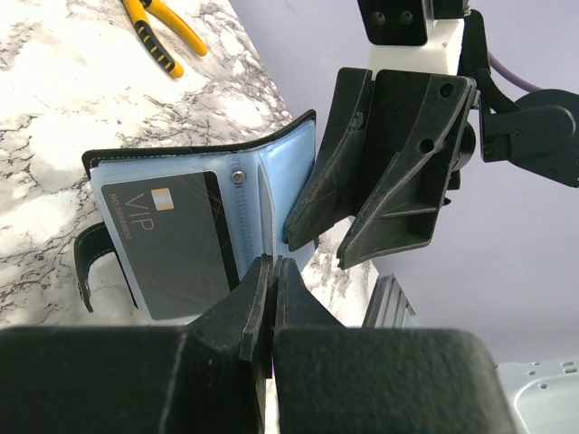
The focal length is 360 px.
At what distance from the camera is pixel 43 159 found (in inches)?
8.74

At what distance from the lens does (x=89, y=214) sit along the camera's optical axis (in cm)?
23.3

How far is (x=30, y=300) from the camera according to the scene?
0.188 m

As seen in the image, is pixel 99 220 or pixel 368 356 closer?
pixel 368 356

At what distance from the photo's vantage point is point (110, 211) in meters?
0.172

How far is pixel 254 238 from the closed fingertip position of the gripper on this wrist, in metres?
0.040

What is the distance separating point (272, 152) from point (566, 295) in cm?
60.1

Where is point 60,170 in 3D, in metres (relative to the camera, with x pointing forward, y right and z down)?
(0.228, -0.151, -0.033)

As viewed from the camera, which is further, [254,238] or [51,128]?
[51,128]

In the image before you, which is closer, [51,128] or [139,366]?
[139,366]

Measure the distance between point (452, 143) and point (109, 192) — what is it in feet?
0.610

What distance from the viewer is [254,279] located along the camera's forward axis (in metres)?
0.111

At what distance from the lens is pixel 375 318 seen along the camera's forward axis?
1.790 ft

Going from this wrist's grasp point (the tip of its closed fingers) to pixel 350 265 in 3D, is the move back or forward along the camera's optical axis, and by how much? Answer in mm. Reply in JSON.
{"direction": "forward", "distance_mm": 35}

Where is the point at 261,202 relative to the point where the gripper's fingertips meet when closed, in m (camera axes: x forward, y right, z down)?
(0.029, -0.009, -0.029)

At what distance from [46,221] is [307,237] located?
0.511 feet

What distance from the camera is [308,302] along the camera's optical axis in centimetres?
9.3

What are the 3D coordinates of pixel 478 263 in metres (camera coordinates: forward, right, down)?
(0.593, 0.312, 0.071)

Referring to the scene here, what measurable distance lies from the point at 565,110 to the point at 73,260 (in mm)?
336

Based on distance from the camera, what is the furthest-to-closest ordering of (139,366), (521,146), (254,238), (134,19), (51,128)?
1. (134,19)
2. (521,146)
3. (51,128)
4. (254,238)
5. (139,366)

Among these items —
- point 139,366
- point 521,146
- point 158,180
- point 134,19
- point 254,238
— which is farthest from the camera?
point 134,19

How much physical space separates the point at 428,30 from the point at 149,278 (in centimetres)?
21.9

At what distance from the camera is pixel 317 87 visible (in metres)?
0.587

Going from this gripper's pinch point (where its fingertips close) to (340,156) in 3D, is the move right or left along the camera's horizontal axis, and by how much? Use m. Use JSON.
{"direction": "right", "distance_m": 0.036}

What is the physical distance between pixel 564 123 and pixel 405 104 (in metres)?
0.118

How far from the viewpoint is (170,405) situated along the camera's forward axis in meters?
0.032

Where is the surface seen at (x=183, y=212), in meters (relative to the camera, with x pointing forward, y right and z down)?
(0.175, -0.054, -0.005)
